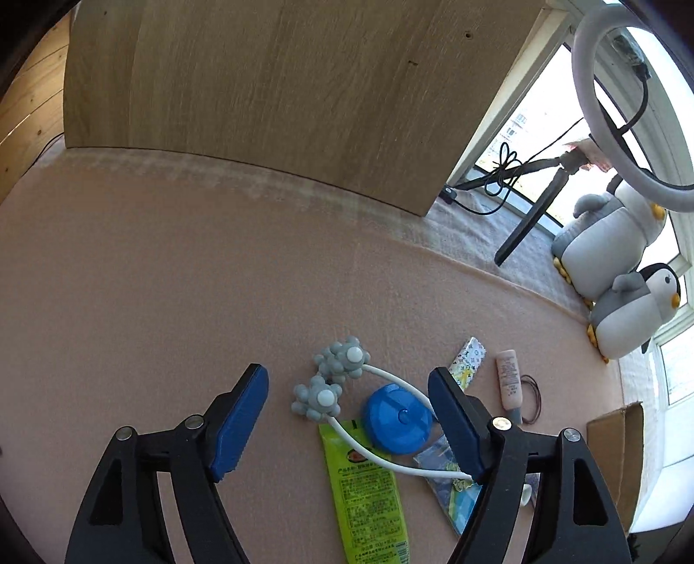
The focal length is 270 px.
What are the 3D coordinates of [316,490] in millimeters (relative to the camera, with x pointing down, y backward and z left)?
(120, -133, 19)

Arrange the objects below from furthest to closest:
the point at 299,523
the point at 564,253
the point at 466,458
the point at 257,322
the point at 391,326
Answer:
the point at 564,253, the point at 391,326, the point at 257,322, the point at 299,523, the point at 466,458

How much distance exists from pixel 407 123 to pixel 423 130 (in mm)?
16

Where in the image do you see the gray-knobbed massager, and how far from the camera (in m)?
(334, 377), 0.141 m

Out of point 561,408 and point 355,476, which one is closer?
point 355,476

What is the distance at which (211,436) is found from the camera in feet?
0.214

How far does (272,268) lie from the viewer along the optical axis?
19.8cm

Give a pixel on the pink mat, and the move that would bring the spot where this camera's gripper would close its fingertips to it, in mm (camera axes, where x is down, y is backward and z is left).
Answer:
[152, 282], offset (-45, -29, 146)

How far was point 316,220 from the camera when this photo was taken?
235 millimetres

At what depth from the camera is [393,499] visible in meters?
0.133

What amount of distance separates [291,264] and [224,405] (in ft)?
0.458

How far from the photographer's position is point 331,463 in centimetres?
13.9

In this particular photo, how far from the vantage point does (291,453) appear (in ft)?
0.462

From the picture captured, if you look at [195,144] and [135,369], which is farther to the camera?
[195,144]

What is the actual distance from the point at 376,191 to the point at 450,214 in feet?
0.354

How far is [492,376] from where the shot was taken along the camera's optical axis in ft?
0.700

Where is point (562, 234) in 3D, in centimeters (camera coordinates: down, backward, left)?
(-11.2, -36.3, -39.2)

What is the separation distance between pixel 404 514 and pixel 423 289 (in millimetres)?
187

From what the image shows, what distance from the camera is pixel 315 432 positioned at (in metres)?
0.152
